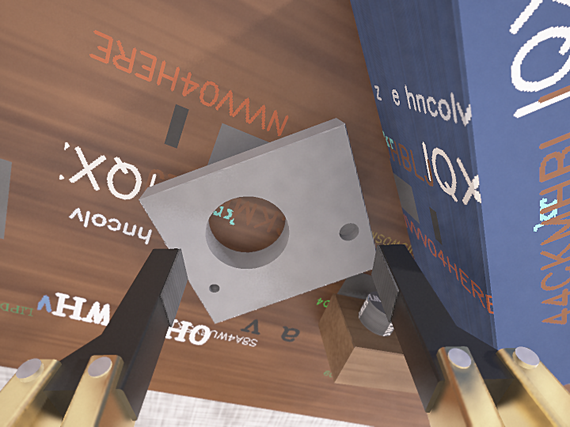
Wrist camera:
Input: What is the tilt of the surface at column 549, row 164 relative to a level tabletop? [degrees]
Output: 0 degrees
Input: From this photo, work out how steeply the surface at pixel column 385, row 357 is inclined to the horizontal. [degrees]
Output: 1 degree
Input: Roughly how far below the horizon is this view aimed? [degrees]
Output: 63 degrees
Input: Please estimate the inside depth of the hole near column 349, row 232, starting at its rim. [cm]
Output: 0.5 cm
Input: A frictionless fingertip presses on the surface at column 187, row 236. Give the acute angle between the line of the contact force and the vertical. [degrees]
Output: 0 degrees
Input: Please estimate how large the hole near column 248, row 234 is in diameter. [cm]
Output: 3.4 cm
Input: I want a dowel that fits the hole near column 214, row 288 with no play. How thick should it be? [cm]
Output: 0.5 cm
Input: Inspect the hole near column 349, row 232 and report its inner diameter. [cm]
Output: 0.9 cm
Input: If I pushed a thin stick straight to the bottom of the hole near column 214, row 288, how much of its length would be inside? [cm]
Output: 0.5 cm
